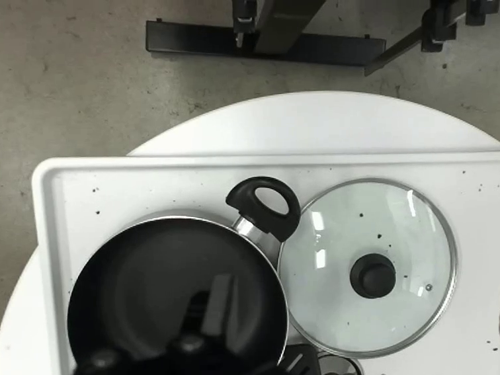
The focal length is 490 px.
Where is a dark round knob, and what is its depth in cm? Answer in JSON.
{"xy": [374, 272], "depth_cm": 64.1}
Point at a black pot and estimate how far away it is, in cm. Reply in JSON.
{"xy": [157, 265], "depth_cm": 65.5}
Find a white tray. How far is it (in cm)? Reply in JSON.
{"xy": [485, 187], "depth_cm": 65.5}
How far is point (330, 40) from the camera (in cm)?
133.5
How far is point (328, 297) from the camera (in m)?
0.663
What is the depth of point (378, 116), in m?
0.624
